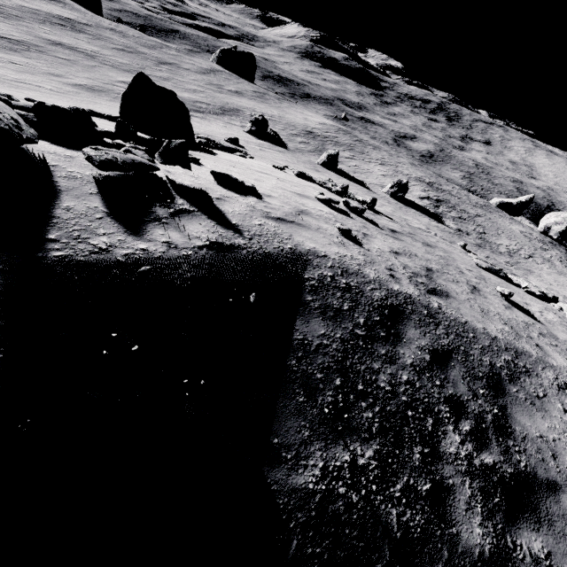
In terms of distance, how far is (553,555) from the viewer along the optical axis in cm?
313

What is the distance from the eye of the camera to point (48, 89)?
2634cm

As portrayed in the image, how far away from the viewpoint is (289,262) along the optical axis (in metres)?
4.94

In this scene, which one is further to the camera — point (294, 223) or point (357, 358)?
point (294, 223)

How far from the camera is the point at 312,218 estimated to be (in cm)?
776

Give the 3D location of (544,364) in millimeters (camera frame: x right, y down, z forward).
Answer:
(5641, 1752, 6129)

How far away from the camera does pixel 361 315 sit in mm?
4844

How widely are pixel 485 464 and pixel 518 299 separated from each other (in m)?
9.30

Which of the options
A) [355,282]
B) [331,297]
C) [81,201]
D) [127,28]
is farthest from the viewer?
[127,28]

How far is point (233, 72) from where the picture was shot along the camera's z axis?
79.9 m

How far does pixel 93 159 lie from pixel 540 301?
53.1ft

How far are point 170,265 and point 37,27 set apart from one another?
73211 mm

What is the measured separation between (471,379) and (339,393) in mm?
2787

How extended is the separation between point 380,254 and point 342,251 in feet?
5.66

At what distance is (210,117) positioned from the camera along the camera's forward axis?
3856cm

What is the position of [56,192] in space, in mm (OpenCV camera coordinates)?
(-3081, -1231, 3844)

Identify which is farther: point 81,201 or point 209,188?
point 209,188

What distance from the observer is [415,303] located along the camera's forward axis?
5.73 metres

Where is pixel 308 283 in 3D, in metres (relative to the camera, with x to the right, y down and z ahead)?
(0.43, -0.01, 4.86)

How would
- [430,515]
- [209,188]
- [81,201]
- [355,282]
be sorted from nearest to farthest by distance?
[430,515], [81,201], [355,282], [209,188]

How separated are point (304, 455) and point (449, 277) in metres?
7.90

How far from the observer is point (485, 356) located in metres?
5.47
